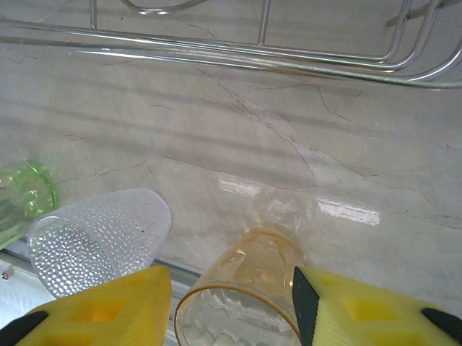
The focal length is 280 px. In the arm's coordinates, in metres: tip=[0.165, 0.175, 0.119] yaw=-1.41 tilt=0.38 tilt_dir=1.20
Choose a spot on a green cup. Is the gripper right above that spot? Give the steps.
Green cup: pixel (27, 191)
Going straight down, the gripper lands at: (283, 183)
Gap right in the image: about -0.222 m
Gap up in the image: about -0.021 m
Image right, in the arm's axes = (cos(yaw), sin(yaw)) = (cos(-1.41), sin(-1.41)) = (0.160, -0.987)
Image up, in the arm's axes = (-sin(yaw), cos(yaw)) = (0.987, 0.160)
Move = gap right * image right + gap up * image up = -0.222 * (0.160, -0.987) + (-0.021) * (0.987, 0.160) = (-0.056, 0.216) m
Target = tip + move = (0.165, 0.175) + (-0.056, 0.216) = (0.109, 0.391) m
Distance to move = sqrt((-0.056)^2 + 0.216^2) = 0.223 m
Lined up (within 0.02 m)? 0.223 >= 0.02, so no
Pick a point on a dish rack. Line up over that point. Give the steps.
Dish rack: pixel (376, 68)
Going straight down, the gripper lands at: (283, 183)
Gap right in the image: about 0.049 m
Gap up in the image: about 0.071 m
Image right, in the arm's axes = (cos(yaw), sin(yaw)) = (cos(-1.41), sin(-1.41)) = (0.160, -0.987)
Image up, in the arm's axes = (-sin(yaw), cos(yaw)) = (0.987, 0.160)
Move = gap right * image right + gap up * image up = 0.049 * (0.160, -0.987) + 0.071 * (0.987, 0.160) = (0.078, -0.037) m
Target = tip + move = (0.165, 0.175) + (0.078, -0.037) = (0.243, 0.138) m
Distance to move = sqrt(0.078^2 + (-0.037)^2) = 0.086 m
Already lined up (within 0.02 m)? 0.086 >= 0.02, so no
